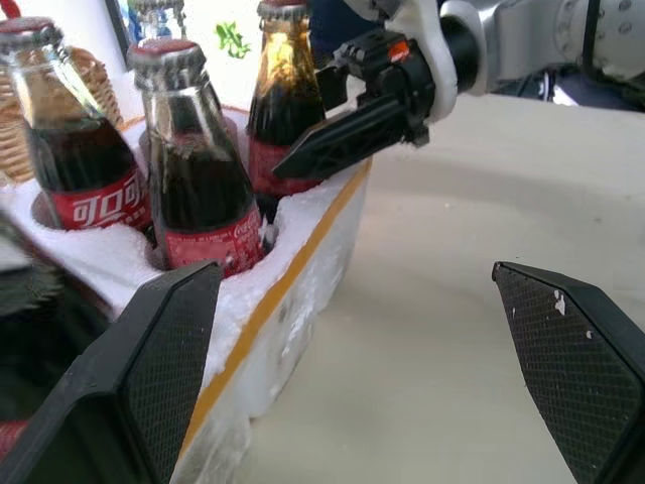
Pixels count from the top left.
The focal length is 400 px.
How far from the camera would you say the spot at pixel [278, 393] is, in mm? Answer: about 236 mm
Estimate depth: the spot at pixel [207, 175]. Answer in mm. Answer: about 170 mm
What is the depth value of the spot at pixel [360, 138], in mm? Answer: about 213 mm
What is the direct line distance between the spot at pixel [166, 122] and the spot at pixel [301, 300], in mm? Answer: about 115 mm
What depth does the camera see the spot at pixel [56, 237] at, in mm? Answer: about 203 mm
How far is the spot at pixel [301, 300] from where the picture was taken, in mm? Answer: about 223 mm
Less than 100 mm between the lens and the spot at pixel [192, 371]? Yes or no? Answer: yes
